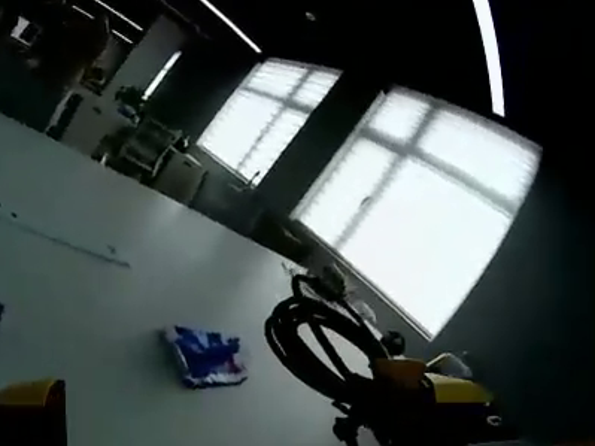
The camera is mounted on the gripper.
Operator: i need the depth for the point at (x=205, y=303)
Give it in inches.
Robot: 23.4in
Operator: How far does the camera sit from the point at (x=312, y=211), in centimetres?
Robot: 305.1cm
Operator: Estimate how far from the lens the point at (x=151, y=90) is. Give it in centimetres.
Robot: 490.6cm
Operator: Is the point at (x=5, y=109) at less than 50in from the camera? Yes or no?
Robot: yes
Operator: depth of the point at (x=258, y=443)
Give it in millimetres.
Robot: 329mm
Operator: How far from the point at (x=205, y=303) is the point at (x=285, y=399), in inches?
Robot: 9.8in
